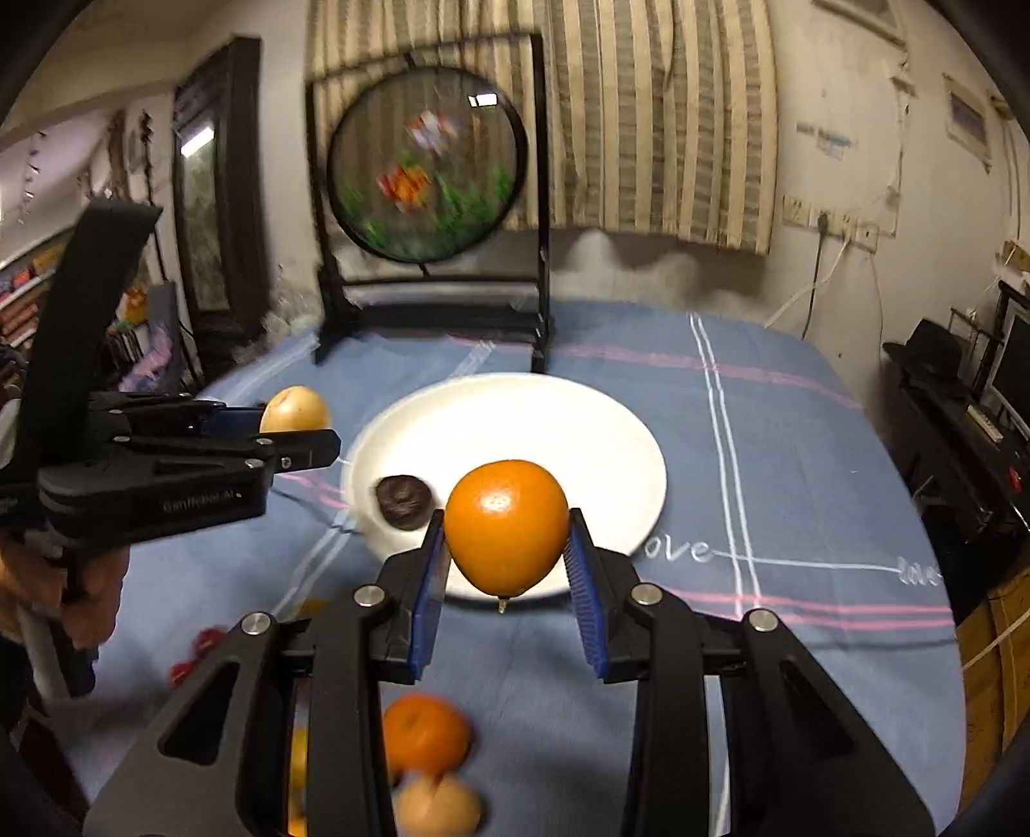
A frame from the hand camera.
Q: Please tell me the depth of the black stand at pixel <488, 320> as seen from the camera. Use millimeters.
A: Around 539 mm.
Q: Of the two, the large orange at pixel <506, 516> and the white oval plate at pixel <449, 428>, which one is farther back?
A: The white oval plate is further.
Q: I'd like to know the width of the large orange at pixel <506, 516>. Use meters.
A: Just about 0.036 m.
